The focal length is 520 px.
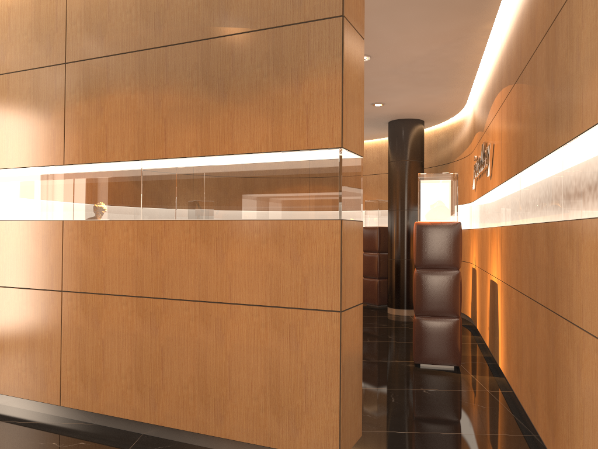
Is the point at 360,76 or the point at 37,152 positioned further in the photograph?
the point at 37,152

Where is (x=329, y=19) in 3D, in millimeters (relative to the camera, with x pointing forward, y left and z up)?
(2957, -172, 1169)

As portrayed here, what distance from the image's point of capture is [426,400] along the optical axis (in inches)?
168

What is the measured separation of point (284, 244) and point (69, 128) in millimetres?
1921

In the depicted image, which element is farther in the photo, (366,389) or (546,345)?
(366,389)

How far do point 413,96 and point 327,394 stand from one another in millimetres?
5412

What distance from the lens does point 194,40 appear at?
3.33 metres

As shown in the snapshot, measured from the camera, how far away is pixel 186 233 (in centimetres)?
333

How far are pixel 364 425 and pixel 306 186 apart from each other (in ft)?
6.07

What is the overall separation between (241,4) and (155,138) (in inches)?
40.1

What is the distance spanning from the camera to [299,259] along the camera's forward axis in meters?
3.01

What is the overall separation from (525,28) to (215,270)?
282 cm

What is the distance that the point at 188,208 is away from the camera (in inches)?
131

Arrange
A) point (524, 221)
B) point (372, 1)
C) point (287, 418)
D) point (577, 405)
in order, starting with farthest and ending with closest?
point (372, 1) → point (524, 221) → point (287, 418) → point (577, 405)

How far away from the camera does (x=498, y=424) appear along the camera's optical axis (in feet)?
12.3

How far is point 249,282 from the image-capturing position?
10.3 ft

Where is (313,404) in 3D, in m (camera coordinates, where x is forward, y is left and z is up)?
(2.95, -0.08, -1.02)

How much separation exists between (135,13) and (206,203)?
1.43m

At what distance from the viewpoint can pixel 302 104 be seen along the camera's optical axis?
3.01m

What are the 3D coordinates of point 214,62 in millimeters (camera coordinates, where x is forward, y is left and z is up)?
(3268, 536, 1019)

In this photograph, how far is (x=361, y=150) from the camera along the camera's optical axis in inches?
127

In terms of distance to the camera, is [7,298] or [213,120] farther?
[7,298]

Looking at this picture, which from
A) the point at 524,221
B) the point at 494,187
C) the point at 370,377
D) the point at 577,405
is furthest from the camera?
the point at 494,187
